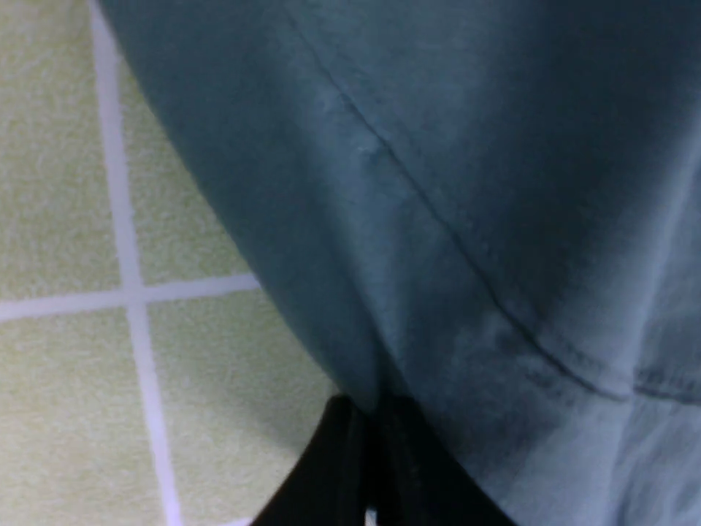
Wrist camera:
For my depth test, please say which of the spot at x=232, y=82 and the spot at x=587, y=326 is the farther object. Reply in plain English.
Of the spot at x=232, y=82 and the spot at x=587, y=326, the one with the larger depth is the spot at x=587, y=326.
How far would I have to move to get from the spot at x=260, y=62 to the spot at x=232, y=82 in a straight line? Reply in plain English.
The spot at x=260, y=62 and the spot at x=232, y=82 sit about 5 mm from each other.
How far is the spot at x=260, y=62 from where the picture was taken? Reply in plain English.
From where the picture was taken, the spot at x=260, y=62 is about 95 mm away.
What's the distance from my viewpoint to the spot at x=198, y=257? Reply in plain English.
From where the picture was taken, the spot at x=198, y=257 is about 104 mm away.
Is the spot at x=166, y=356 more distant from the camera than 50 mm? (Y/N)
Y
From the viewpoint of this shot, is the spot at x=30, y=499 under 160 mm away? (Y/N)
Y
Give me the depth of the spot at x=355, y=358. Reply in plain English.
The scene depth at the spot at x=355, y=358 is 112 mm.
